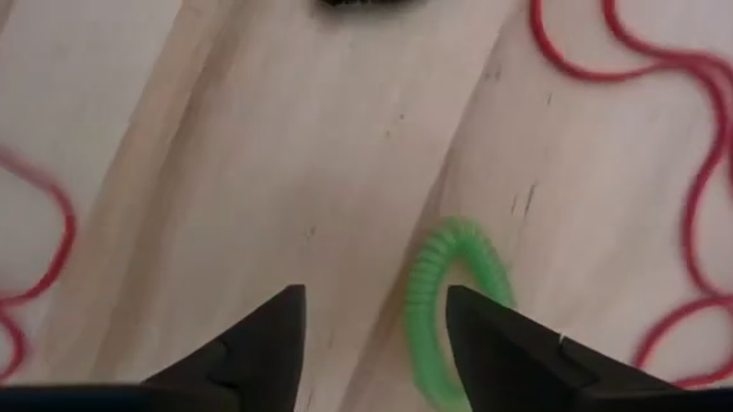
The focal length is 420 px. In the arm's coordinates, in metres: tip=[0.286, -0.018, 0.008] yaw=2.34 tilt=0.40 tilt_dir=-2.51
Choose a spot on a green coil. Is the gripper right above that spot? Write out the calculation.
Green coil: pixel (422, 308)
Going straight down, the gripper lands at: (369, 299)
Gap right in the picture ≈ 0.016 m
Gap up in the picture ≈ -0.003 m
Picture right, in the arm's axes = (cos(yaw), sin(yaw)) = (cos(2.34), sin(2.34)) = (-0.696, 0.718)
Picture up, in the arm's axes = (-sin(yaw), cos(yaw)) = (-0.718, -0.696)
Move = gap right * picture right + gap up * picture up = 0.016 * (-0.696, 0.718) + (-0.003) * (-0.718, -0.696) = (-0.009, 0.014) m
Goal = tip + move = (0.286, -0.018) + (-0.009, 0.014) = (0.277, -0.004) m
Length of the move = sqrt((-0.009)^2 + 0.014^2) = 0.017 m
Lined up (within 0.02 m)? 0.017 < 0.02, so yes
